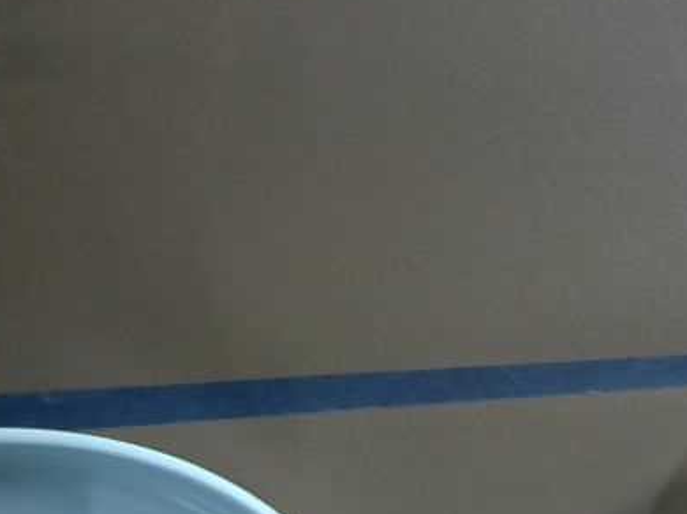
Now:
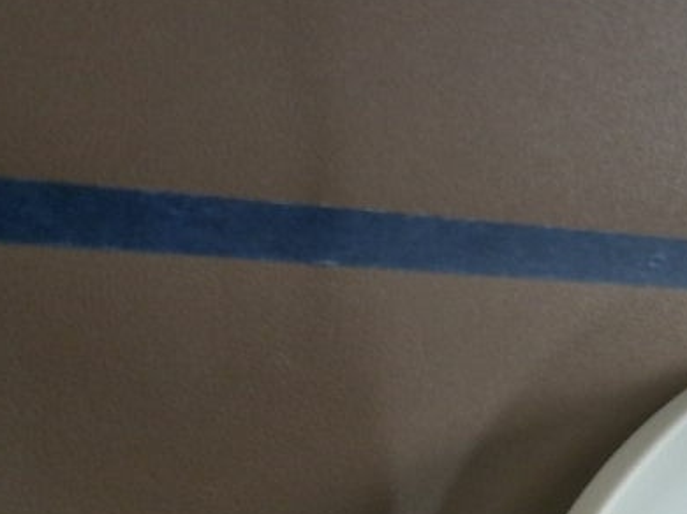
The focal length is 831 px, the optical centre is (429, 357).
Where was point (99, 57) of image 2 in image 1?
[463, 288]
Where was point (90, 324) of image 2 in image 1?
[457, 440]
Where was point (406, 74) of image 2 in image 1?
[626, 272]
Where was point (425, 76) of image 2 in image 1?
[637, 272]
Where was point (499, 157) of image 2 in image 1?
[679, 313]
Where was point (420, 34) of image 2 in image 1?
[633, 247]
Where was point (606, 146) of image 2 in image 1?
out of view
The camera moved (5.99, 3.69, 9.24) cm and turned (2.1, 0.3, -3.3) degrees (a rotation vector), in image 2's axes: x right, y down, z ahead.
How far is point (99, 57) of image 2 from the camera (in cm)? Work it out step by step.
Same point in image 1: (463, 288)
Lens distortion: small
Corrected for the turn = (463, 288) rotated by (-2.1, -0.3, 3.3) degrees = (462, 321)
Shift in x = 462 − 99 = 363 px
Pixels from centre = 462 − 429 = 33 px
Depth = (focal length × move right − pixels from centre × move ahead) ÷ shift = (831 × 5.99 − 33 × 9.24) ÷ 363 = (4977.69 − 304.92) ÷ 363 = 4672.77 ÷ 363 = 12.9 cm
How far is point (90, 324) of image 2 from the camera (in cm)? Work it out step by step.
Same point in image 1: (457, 440)
Lens distortion: small
Corrected for the turn = (457, 440) rotated by (-2.1, -0.3, 3.3) degrees = (447, 472)
Shift in x = 447 − 90 = 357 px
Pixels from centre = 447 − 429 = 18 px
Depth = (focal length × move right − pixels from centre × move ahead) ÷ shift = (831 × 5.99 − 18 × 9.24) ÷ 357 = (4977.69 − 166.32) ÷ 357 = 4811.37 ÷ 357 = 13.5 cm
